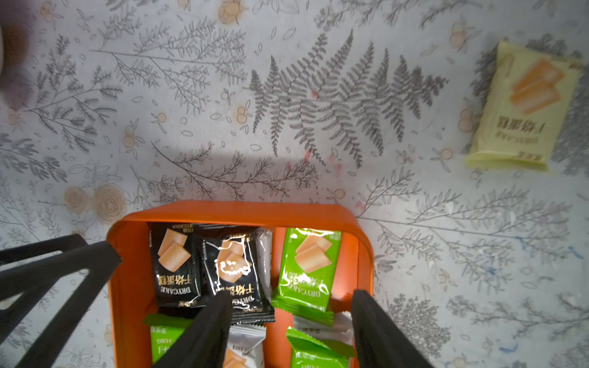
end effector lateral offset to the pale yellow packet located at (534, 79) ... 16.3 centimeters to the right
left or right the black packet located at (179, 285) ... left
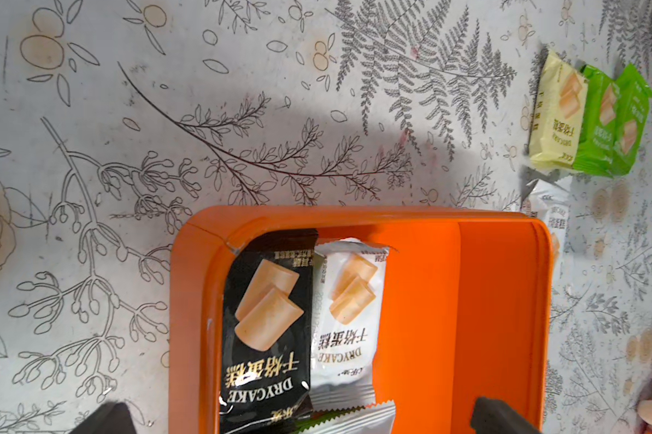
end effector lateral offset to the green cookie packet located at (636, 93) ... 31.7 centimeters to the right
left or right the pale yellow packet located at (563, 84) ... right
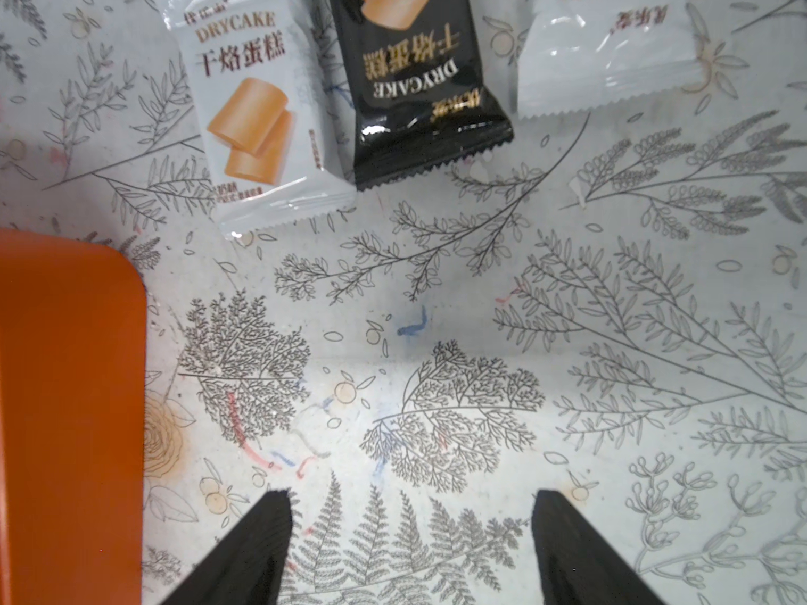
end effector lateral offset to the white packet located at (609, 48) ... 6.1 centimeters to the right
